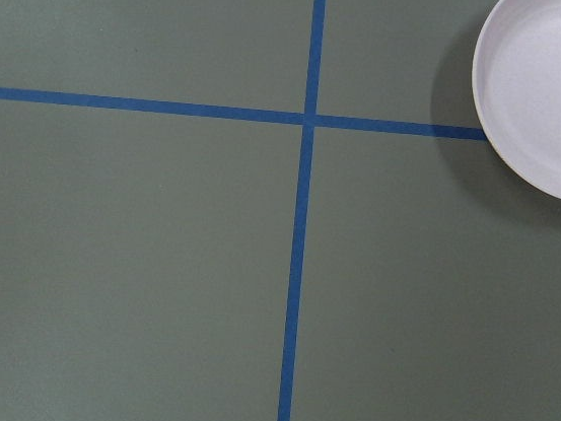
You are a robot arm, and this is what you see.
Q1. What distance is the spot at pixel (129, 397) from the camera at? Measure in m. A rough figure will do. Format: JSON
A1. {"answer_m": 0.39}

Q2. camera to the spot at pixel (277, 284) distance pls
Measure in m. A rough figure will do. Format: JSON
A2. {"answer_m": 0.39}

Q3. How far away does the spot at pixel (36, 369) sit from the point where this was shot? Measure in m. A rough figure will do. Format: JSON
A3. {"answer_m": 0.39}

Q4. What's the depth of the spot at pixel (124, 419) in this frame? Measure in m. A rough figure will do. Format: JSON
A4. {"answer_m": 0.38}

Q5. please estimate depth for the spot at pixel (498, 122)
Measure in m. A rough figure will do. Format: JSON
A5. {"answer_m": 0.38}

